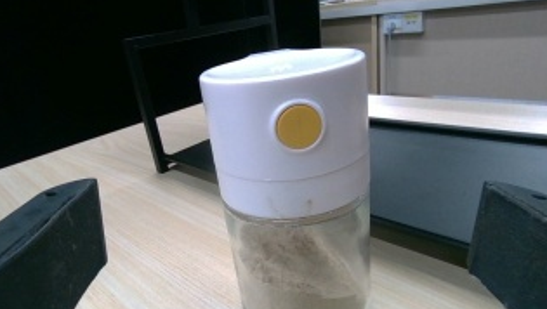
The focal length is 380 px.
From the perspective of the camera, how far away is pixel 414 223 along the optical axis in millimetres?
261

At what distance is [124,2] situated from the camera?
1289 millimetres

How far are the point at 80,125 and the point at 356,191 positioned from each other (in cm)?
132.6

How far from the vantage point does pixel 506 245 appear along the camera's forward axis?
0.085 metres

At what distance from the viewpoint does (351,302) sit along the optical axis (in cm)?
16.2

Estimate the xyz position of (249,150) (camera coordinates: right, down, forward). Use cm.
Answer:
(-0.9, -0.1, 13.0)

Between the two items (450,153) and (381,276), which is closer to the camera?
(381,276)

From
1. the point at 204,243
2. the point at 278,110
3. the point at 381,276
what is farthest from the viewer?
the point at 204,243

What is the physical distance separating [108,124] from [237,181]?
132.9 centimetres

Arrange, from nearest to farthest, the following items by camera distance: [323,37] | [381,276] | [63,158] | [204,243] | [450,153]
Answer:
[381,276] → [204,243] → [450,153] → [63,158] → [323,37]

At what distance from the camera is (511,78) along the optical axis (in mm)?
1445

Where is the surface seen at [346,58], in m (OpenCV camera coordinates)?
(0.025, -0.033, 0.133)

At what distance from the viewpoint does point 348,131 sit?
5.22 inches

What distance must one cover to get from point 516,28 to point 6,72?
5.548ft

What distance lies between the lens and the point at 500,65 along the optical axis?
4.758ft

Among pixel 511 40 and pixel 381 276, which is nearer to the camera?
pixel 381 276

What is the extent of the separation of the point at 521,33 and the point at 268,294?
5.173 ft

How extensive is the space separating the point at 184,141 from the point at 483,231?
454 mm

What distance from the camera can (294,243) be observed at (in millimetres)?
143

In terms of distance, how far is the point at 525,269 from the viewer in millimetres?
80

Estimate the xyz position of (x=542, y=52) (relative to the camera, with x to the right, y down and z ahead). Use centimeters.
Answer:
(92.3, -34.8, 136.5)

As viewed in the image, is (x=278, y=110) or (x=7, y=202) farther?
(x=7, y=202)
